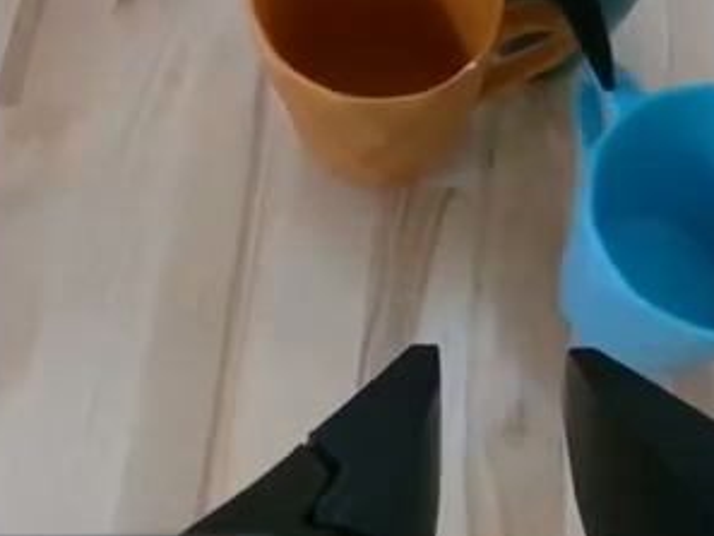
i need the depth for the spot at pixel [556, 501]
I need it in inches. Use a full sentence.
The camera is separated from the spot at pixel [556, 501] by 12.0 in.

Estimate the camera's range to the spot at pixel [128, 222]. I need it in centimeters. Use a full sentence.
Measured from the camera, the spot at pixel [128, 222] is 34.3 cm away.

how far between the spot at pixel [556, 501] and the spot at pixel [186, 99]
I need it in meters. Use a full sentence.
A straight line from the spot at pixel [556, 501] to the spot at pixel [186, 99] would be 0.235 m long.

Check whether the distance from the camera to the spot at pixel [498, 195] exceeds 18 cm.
Yes

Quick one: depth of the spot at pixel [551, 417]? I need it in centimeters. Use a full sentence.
Relative to the camera, the spot at pixel [551, 417] sits at a depth of 31.4 cm.

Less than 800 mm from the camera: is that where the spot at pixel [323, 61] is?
Yes

